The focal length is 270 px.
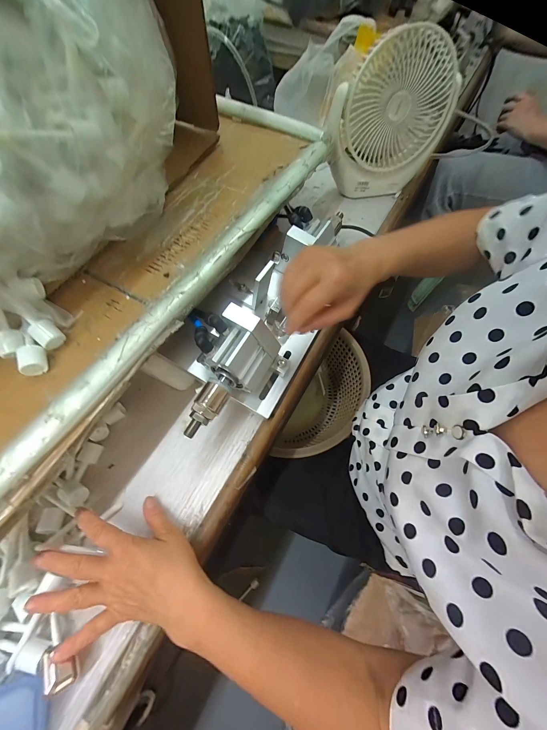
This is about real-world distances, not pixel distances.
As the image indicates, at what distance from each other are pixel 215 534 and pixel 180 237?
34.3 centimetres

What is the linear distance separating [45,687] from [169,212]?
48.1cm

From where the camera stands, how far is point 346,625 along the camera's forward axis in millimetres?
454

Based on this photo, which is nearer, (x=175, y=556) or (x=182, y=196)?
(x=175, y=556)

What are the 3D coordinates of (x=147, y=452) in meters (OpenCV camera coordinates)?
(-0.156, 0.108, 0.327)

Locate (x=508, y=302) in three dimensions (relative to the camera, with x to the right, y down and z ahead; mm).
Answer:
(192, -51, 217)

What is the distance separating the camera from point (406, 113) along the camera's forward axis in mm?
393

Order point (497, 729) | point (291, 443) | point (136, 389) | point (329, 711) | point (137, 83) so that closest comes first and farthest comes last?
point (497, 729) < point (329, 711) < point (137, 83) < point (136, 389) < point (291, 443)

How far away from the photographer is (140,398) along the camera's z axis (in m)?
0.35

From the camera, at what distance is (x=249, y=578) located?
803mm

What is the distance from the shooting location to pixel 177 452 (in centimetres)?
32.1

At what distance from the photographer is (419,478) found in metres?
0.22

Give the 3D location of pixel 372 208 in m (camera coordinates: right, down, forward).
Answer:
(0.189, -0.299, 0.507)

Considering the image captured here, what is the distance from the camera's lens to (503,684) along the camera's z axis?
14.0 centimetres

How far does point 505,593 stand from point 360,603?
1.338 feet

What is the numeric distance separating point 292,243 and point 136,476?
0.35 meters

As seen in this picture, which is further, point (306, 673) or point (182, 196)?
point (182, 196)

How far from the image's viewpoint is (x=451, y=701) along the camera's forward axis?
0.549 feet

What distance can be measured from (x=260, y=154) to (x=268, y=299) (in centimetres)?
24.6

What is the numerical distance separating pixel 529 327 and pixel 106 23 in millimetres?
399

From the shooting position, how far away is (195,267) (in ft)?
0.96

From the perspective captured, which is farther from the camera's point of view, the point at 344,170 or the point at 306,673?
the point at 344,170

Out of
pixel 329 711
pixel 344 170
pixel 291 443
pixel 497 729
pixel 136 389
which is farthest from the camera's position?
pixel 291 443
